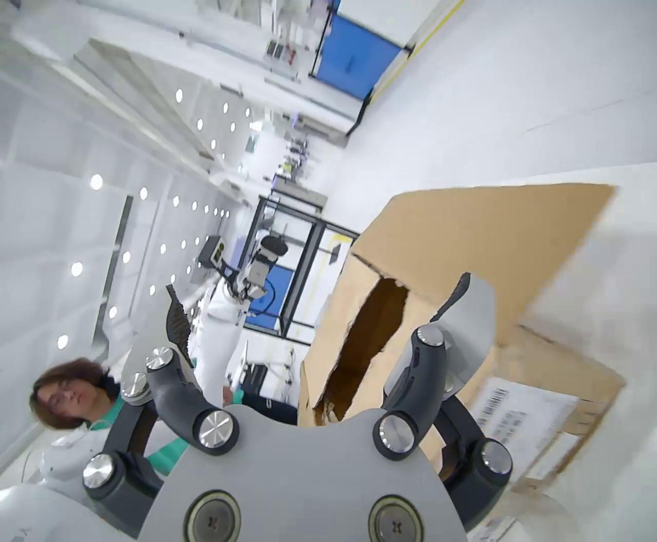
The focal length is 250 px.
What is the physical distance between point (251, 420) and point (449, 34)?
321.3cm

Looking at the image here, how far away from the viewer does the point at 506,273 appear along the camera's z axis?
155mm

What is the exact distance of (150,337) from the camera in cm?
9.1

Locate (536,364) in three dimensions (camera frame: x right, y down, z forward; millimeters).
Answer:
(143, 63, 148)

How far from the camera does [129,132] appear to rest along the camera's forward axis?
144.63 inches

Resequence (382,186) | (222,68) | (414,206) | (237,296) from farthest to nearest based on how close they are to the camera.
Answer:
(222,68)
(382,186)
(237,296)
(414,206)

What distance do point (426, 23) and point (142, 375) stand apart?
3941 millimetres

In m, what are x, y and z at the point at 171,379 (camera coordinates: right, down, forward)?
(-0.042, 0.034, 0.073)

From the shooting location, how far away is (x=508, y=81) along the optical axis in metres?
1.252

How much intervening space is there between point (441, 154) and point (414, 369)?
2.046 meters

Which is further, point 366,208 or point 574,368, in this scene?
point 366,208

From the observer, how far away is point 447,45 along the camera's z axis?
80.86 inches

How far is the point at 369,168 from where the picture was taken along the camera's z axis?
3.215m

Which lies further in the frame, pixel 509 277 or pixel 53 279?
pixel 53 279

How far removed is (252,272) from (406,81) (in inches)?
133.93

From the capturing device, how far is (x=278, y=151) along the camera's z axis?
5.359 metres

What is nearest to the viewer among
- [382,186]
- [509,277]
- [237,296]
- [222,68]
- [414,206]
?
[509,277]

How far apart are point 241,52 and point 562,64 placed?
404.5 cm

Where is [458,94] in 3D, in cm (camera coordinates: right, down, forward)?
(106.0, -126.2, 170.5)

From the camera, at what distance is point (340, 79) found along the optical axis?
12.701ft

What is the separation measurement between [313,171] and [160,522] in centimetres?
561.2

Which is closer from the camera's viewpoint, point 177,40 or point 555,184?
point 555,184

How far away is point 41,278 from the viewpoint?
9.702 feet
